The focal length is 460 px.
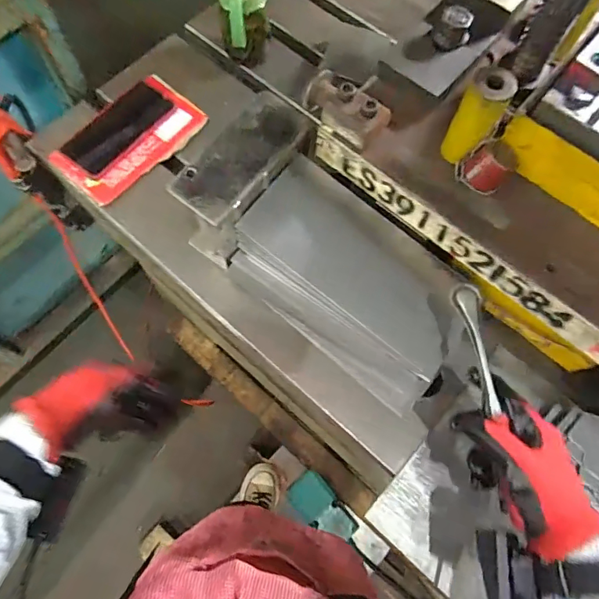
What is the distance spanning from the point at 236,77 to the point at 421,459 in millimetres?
635

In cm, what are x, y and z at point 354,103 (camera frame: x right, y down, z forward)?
(5.7, -20.5, 48.0)

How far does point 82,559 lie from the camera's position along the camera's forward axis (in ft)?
3.978

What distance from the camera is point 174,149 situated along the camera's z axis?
651mm

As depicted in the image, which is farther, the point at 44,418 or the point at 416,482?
the point at 416,482

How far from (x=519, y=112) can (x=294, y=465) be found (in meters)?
1.074

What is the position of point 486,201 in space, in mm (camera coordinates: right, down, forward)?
(198, -104, 485)

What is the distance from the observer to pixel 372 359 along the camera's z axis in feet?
1.787

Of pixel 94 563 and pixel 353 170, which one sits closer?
pixel 353 170

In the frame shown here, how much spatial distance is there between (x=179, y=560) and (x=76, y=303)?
1.200 metres

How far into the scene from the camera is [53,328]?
1465 millimetres

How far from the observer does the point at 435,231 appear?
1.656 feet

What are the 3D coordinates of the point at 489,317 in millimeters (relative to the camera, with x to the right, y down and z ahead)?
(235, 23, 569)

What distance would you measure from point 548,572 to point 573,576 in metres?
0.017

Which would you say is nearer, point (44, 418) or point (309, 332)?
point (44, 418)

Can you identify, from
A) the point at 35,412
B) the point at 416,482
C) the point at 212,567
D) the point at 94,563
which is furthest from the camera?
the point at 94,563

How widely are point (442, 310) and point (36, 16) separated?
2.721ft

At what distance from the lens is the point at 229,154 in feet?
1.649

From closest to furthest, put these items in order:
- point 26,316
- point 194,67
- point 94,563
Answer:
point 194,67
point 94,563
point 26,316

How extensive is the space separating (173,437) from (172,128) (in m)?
1.010

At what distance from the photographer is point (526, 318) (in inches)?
21.03

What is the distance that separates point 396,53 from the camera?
20.73 inches

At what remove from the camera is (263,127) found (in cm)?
50.7
